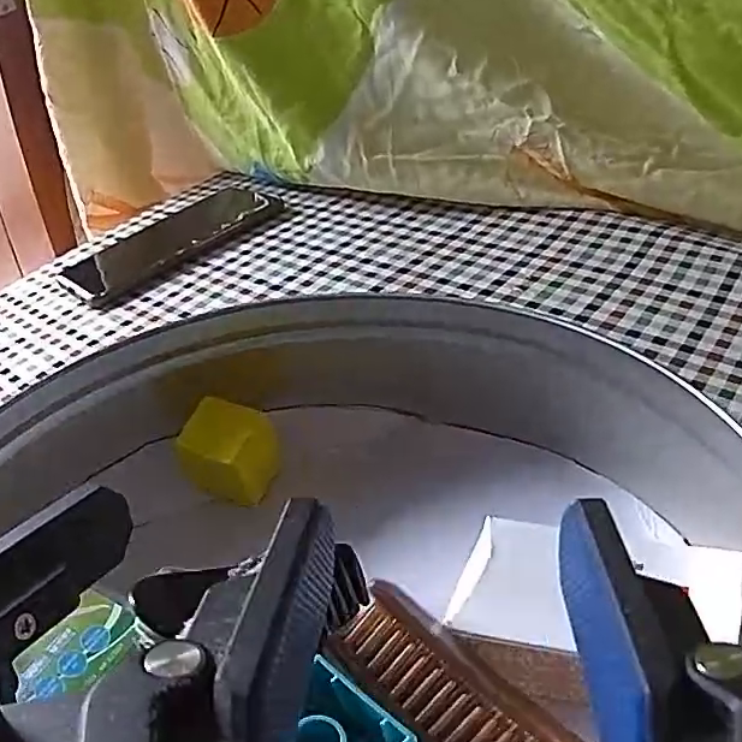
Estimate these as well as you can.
Input: To grasp the yellow toy block at (229, 446), what opening width is needed? Reply in plain English.
Output: 3.8 cm
Input: In three-dimensional space, how far apart are the brown wooden comb at (476, 723) and the round silver metal tray at (523, 375)? Reply in plain English.
Output: Around 12.4 cm.
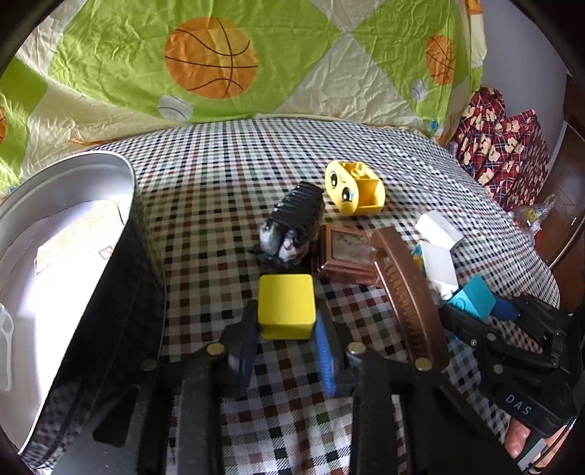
Input: To grasp the yellow block at (287, 312), what opening width is needed? Reply in plain English.
Output: 2.8 cm
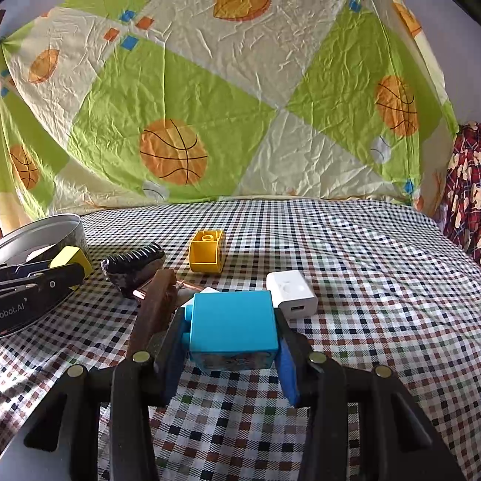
Input: To grasp the blue block at (232, 326), what opening width is needed? Reply in plain English.
Output: 3.8 cm
